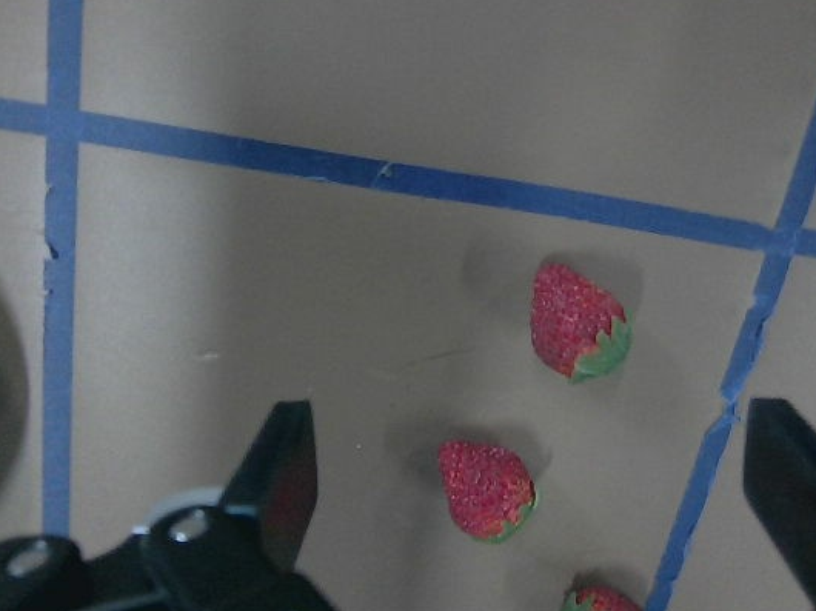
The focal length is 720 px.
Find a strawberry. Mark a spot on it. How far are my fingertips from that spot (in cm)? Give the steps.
Where the fingertips would meet: at (527, 421), depth: about 15.9 cm
Strawberry: at (488, 487), depth: about 24.5 cm
Ahead = object depth - fingertip depth = 24.5 - 15.9 = 8.6 cm
Right of the fingertips: about -0.7 cm
Down from the fingertips: about 4.3 cm
Straight-line distance = sqrt(ahead^2 + right^2 + down^2) = sqrt(8.6^2 + (-0.7)^2 + 4.3^2) = 9.6 cm
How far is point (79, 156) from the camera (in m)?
0.223
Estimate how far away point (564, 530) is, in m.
0.281
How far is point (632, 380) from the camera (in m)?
0.261
